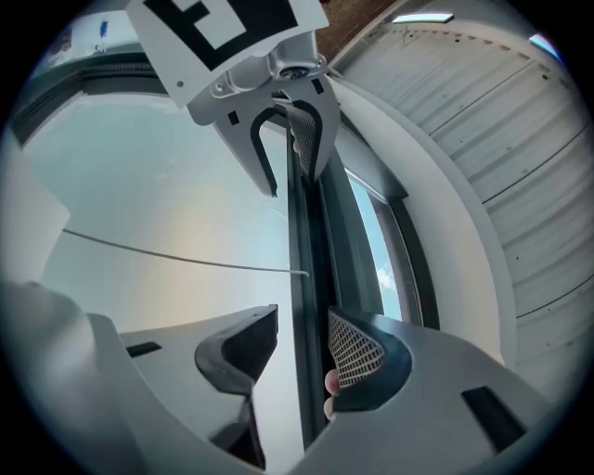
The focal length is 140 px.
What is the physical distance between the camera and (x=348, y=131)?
385mm

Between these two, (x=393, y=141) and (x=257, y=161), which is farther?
(x=393, y=141)

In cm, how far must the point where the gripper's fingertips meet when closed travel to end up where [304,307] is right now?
1.3

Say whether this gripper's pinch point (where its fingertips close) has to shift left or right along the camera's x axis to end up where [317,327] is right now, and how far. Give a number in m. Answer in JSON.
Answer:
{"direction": "right", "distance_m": 0.021}

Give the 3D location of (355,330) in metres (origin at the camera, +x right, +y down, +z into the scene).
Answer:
(0.030, 0.051, 0.066)

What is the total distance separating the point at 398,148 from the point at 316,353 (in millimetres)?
1157

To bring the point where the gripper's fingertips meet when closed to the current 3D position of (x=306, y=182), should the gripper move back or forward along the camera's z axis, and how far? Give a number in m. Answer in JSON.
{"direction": "forward", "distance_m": 0.042}

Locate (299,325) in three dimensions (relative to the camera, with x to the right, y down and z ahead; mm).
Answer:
(-1, 75, 109)

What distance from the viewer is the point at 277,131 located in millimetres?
335

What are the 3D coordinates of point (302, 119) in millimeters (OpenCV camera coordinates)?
(2, -115, 111)

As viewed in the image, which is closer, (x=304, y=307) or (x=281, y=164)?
(x=304, y=307)

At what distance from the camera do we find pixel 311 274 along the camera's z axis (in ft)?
0.382

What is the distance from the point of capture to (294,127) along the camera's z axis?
12.8cm

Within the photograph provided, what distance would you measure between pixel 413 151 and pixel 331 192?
3.246 ft

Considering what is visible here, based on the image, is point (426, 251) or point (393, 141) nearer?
point (426, 251)

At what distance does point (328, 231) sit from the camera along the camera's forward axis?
12.8 cm

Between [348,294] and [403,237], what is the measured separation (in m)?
0.731

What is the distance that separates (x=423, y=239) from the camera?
0.587 metres

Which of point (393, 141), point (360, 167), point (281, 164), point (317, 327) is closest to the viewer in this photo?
point (317, 327)

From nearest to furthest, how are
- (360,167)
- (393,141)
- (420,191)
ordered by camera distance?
(360,167) < (420,191) < (393,141)

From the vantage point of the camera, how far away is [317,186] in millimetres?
145

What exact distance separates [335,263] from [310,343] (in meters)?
0.072

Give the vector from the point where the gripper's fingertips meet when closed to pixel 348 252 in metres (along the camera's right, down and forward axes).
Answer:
(0.049, -0.040, 0.012)

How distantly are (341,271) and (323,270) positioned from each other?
1.5 cm

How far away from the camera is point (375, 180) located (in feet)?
1.918

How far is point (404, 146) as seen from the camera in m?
0.709
